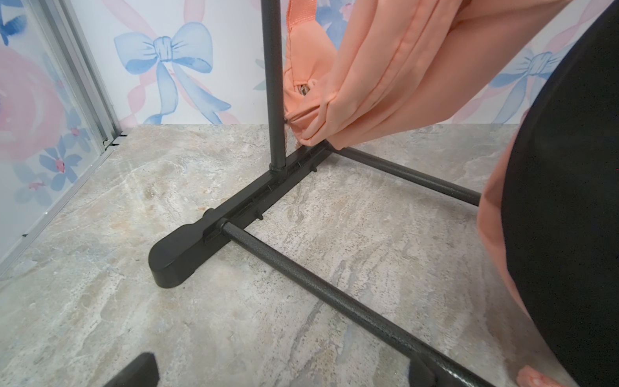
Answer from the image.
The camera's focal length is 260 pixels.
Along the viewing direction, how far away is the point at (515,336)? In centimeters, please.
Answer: 19.1
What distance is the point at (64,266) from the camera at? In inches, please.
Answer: 8.2
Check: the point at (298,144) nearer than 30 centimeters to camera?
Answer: no
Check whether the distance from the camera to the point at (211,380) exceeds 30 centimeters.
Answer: no
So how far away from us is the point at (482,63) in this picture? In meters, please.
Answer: 0.188
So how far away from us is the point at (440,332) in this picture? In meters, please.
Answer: 0.190
